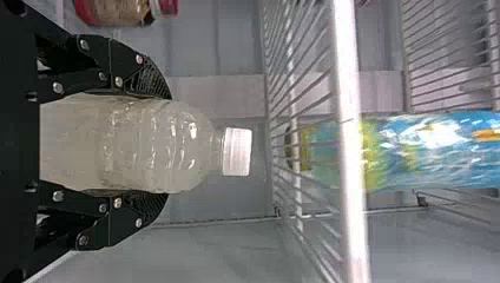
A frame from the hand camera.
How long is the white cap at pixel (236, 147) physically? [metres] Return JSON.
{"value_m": 0.029}
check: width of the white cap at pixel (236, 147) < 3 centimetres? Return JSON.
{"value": true}
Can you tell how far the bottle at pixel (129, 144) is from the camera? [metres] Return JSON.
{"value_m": 0.141}
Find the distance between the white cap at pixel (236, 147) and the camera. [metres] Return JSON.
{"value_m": 0.158}
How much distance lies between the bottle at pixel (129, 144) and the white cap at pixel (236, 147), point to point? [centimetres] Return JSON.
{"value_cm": 6.1}
